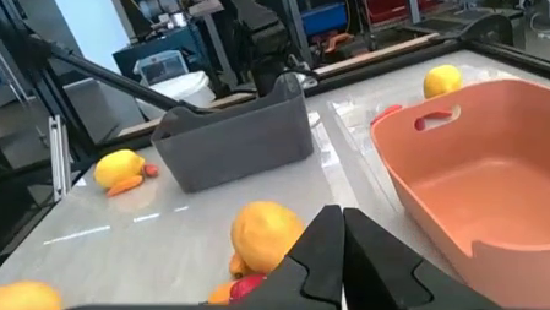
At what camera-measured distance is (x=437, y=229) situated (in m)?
0.251

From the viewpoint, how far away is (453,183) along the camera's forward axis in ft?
1.180

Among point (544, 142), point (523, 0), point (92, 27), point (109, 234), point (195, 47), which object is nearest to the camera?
point (544, 142)

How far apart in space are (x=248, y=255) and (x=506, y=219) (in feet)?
0.676

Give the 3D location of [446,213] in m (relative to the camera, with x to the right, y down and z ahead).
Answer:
(0.146, 0.050, 0.327)

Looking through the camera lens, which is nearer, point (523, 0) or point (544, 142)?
point (544, 142)

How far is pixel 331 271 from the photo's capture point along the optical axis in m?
0.068

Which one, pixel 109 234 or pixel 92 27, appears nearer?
pixel 109 234

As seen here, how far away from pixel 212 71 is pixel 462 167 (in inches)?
89.80

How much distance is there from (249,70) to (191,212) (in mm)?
302

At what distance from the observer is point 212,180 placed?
506 millimetres

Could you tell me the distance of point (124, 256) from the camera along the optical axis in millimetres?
433

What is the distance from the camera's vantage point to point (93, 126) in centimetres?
78.6

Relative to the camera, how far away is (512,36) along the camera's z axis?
2.193 ft

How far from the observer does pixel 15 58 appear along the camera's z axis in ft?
2.240

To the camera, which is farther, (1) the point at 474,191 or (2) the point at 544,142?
(1) the point at 474,191

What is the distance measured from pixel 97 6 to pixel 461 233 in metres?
4.322

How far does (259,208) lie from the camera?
1.095ft

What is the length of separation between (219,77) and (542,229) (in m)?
2.367

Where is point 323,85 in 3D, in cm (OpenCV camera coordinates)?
(9.0, -12.6, 71.5)

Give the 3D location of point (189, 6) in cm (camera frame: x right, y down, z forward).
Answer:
(-50.7, -88.7, 242.1)

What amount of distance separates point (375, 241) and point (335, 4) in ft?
10.575

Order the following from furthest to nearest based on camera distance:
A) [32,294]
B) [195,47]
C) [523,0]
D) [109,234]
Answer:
1. [523,0]
2. [195,47]
3. [109,234]
4. [32,294]
